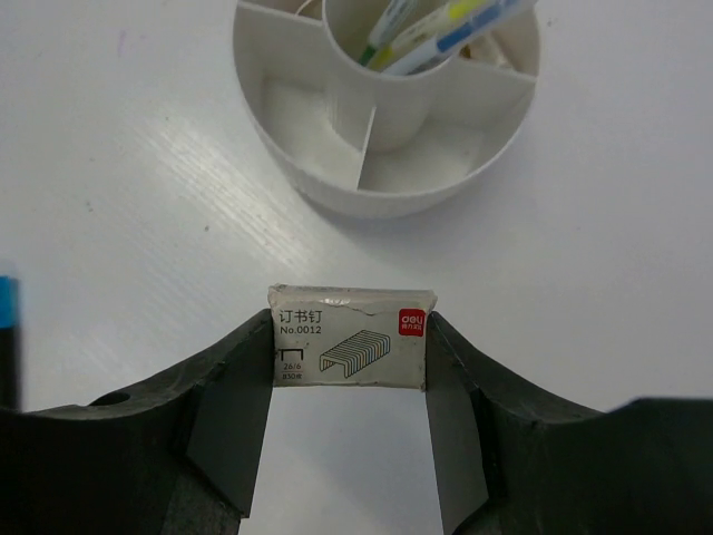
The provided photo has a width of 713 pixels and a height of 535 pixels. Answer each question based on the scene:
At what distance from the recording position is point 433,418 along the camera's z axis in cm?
11.6

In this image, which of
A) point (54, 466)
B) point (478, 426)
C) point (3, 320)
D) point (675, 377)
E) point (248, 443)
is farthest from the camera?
point (675, 377)

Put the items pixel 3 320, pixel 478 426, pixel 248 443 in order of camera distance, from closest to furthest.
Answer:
1. pixel 478 426
2. pixel 248 443
3. pixel 3 320

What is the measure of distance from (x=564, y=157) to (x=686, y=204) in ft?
0.316

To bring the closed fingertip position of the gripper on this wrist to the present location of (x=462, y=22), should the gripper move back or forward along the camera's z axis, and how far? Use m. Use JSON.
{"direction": "forward", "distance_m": 0.021}

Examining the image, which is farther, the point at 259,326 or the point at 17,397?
the point at 17,397

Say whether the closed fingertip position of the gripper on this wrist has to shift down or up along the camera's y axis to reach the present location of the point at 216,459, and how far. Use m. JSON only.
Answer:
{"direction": "down", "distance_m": 0.020}

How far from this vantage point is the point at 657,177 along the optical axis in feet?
1.015

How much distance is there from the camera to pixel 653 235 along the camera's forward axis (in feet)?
1.005

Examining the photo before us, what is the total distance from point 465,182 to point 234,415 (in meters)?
0.148

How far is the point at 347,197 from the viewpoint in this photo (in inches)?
8.29

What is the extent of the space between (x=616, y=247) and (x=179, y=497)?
31.4 cm

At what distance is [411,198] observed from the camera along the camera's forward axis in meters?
0.204

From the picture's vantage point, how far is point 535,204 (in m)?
0.302

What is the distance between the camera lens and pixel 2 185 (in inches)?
10.93

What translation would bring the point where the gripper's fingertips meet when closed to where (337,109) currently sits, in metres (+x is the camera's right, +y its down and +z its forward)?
(-0.010, -0.102, 0.084)

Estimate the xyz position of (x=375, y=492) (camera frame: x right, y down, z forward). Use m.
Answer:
(0.006, 0.148, 0.282)

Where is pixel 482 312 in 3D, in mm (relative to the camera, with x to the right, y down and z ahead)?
(79, 33, 294)

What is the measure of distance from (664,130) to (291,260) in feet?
0.923

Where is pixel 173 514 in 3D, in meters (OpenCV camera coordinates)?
(-0.033, 0.042, 0.073)

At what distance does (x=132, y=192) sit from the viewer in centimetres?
28.3

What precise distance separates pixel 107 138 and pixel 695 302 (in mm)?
418

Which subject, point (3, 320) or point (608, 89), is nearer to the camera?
point (3, 320)

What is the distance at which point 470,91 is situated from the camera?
22.7 cm

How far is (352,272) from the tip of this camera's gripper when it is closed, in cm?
14.1

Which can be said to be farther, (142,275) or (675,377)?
(675,377)

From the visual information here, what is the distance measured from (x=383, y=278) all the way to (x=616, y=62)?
9.06 inches
